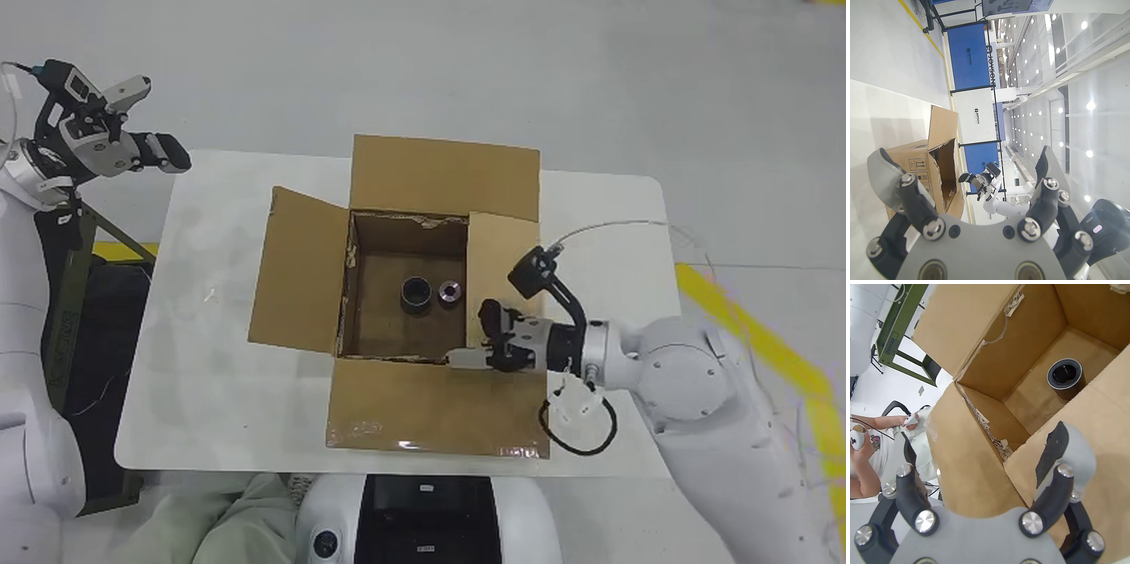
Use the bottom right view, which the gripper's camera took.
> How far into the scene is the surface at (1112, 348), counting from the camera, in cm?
About 23.7 cm
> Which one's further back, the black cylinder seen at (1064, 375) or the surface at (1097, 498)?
The black cylinder seen at (1064, 375)
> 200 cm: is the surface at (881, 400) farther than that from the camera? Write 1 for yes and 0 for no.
1
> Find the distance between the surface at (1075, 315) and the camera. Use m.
About 0.241 m
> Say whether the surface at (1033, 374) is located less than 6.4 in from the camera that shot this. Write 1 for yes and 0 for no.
0
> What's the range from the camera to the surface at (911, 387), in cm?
About 215.1 cm
